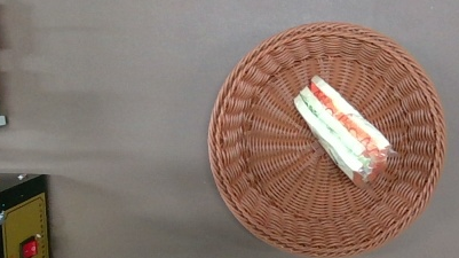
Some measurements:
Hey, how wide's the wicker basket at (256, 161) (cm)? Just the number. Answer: 29.3
